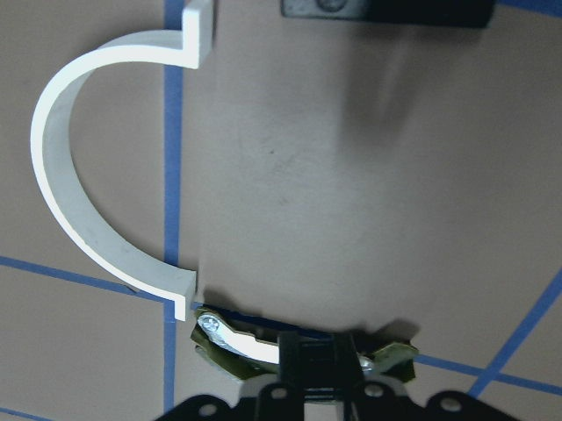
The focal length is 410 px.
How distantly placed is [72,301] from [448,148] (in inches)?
11.36

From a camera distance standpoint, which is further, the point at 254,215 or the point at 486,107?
the point at 254,215

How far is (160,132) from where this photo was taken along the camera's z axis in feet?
0.733

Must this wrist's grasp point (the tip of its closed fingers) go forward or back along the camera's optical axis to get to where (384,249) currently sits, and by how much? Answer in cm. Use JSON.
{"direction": "forward", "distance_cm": 8.7}

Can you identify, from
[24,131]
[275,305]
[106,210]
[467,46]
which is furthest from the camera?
[275,305]

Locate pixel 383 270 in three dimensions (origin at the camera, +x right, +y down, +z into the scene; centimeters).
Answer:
(6.3, 3.7, 25.7)

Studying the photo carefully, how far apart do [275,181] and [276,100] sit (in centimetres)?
4.7

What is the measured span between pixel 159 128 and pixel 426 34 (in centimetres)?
14.1

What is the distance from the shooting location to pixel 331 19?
18.1cm

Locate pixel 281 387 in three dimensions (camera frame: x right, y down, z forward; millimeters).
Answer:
(-1, 50, 115)

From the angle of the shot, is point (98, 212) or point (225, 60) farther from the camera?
point (98, 212)

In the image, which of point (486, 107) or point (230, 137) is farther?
point (230, 137)

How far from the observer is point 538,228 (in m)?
0.226

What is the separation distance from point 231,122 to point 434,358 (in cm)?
22.2

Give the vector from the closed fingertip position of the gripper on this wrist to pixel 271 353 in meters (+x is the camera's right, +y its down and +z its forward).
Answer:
(-0.021, 0.044, 0.132)

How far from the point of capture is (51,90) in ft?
0.630

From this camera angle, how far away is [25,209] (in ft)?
0.882

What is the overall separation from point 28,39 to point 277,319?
0.226 m

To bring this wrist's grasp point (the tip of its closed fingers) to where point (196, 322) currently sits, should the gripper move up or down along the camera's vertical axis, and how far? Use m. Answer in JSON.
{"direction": "down", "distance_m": 0.026}

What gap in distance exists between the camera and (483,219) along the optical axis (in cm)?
22.7

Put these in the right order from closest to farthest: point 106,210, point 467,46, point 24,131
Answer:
1. point 467,46
2. point 24,131
3. point 106,210

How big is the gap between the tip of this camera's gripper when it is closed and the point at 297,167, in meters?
0.104

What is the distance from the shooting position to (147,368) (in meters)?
0.352

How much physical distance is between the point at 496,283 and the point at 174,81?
0.727 feet

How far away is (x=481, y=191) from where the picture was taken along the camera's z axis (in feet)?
0.715

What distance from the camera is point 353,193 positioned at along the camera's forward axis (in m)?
0.229

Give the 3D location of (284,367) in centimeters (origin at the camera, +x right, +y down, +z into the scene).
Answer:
(0.1, 5.0, 13.0)
